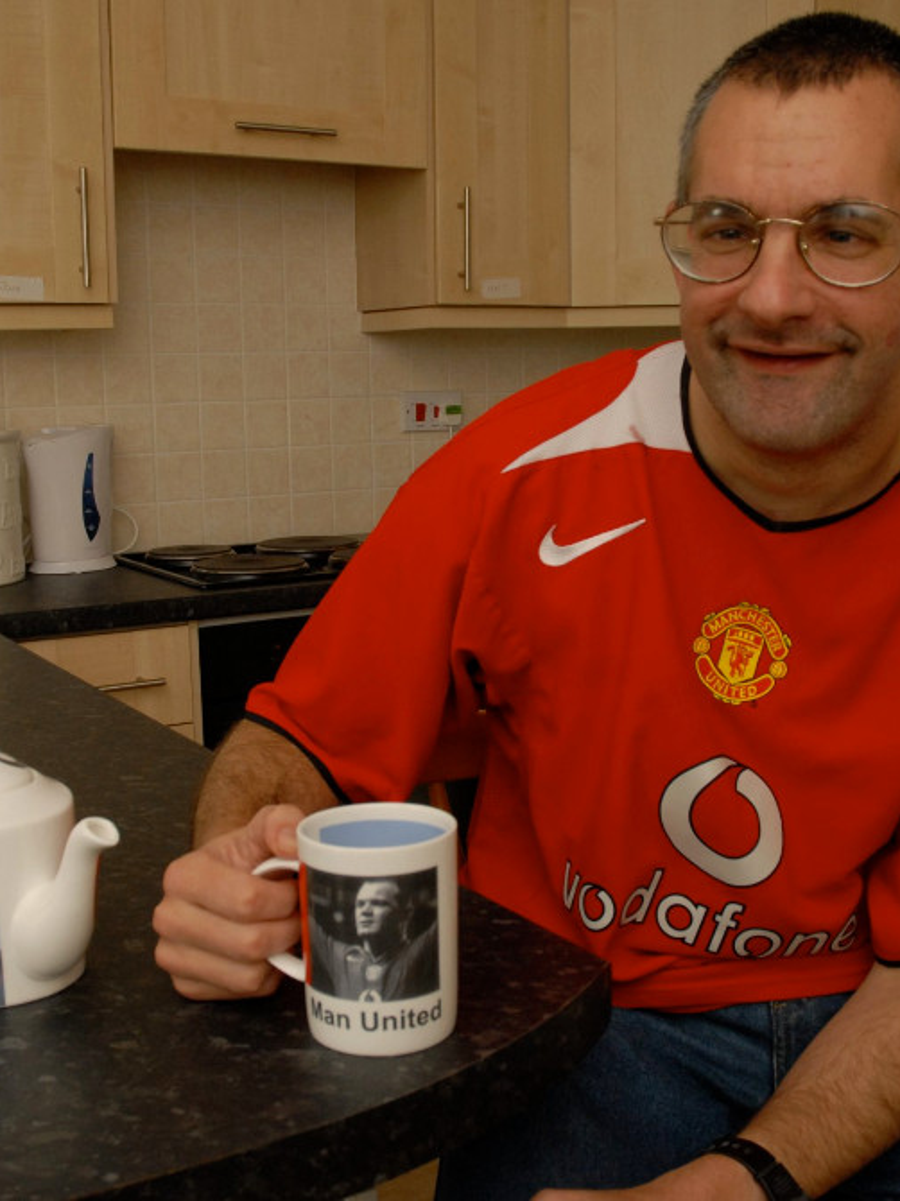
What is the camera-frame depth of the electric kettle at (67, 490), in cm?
271.3
